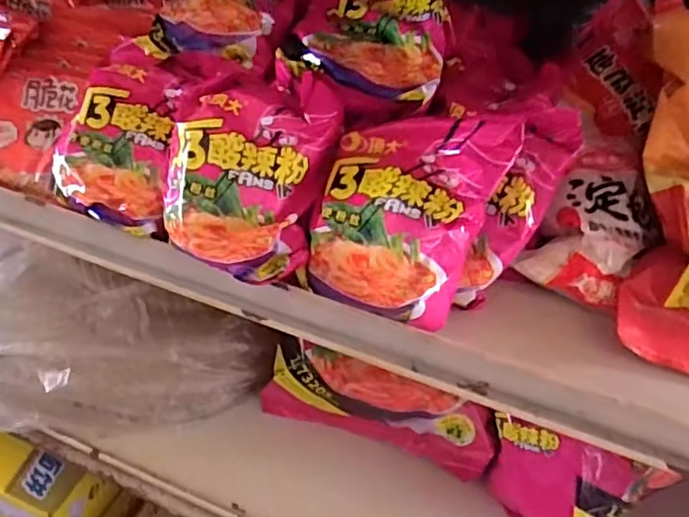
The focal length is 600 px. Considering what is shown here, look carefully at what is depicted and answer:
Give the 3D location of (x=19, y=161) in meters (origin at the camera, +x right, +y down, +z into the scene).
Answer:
(-0.275, -0.082, 0.488)

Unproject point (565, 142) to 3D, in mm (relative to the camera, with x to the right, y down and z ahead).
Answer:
(143, -76, 423)

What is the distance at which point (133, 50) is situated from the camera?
471 millimetres

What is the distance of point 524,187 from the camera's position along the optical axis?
42.3 centimetres

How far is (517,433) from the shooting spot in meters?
0.498

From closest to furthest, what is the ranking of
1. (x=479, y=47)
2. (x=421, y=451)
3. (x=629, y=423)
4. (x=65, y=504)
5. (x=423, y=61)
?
(x=629, y=423) → (x=423, y=61) → (x=479, y=47) → (x=421, y=451) → (x=65, y=504)

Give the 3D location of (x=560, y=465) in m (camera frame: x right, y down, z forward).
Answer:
(0.168, 0.164, 0.487)

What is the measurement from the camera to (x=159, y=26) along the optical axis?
0.471 meters

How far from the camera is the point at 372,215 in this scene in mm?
393

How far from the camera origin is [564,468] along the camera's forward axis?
0.486 metres

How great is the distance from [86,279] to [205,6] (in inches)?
10.31

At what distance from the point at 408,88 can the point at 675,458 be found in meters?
0.295

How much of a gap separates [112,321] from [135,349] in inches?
1.30

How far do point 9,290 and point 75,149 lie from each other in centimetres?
16.7

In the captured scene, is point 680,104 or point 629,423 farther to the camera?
point 680,104

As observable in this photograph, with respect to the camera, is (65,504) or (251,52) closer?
(251,52)

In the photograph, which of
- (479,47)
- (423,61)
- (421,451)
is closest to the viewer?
(423,61)

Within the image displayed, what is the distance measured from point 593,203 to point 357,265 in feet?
0.616

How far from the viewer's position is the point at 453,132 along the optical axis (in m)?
0.405

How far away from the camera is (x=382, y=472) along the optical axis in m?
0.547

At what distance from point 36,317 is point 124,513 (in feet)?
1.174

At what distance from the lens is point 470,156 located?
1.297 ft

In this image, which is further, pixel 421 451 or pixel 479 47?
pixel 421 451
